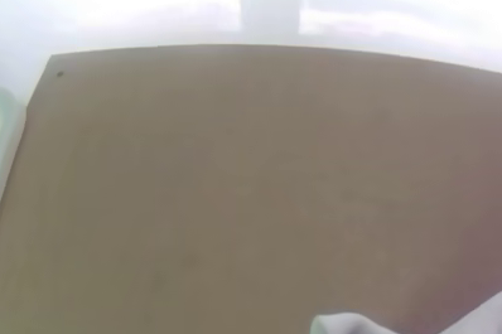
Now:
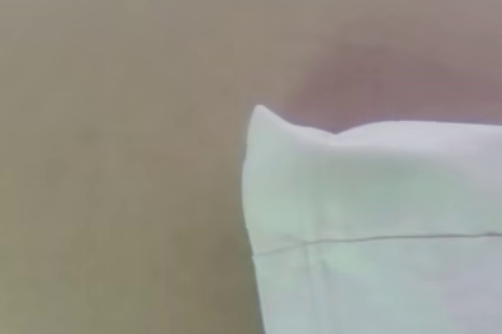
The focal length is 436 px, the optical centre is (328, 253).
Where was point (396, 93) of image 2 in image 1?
[430, 244]
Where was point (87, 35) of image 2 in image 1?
[189, 178]
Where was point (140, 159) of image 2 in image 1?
[240, 286]
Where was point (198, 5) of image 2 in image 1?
[281, 166]
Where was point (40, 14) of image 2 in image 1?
[142, 149]
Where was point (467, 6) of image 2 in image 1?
[480, 170]
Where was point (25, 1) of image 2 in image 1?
[126, 134]
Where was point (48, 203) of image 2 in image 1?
[160, 312]
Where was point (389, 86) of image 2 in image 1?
[424, 238]
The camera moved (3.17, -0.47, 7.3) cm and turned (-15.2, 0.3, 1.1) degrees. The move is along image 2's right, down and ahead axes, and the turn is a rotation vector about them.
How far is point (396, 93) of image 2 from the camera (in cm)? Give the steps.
Same point in image 1: (430, 244)
Lens distortion: too large to triangulate
Estimated depth ≈ 19.5 cm
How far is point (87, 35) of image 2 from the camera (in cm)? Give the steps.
Same point in image 1: (189, 178)
Lens distortion: too large to triangulate
Estimated depth ≈ 18.7 cm
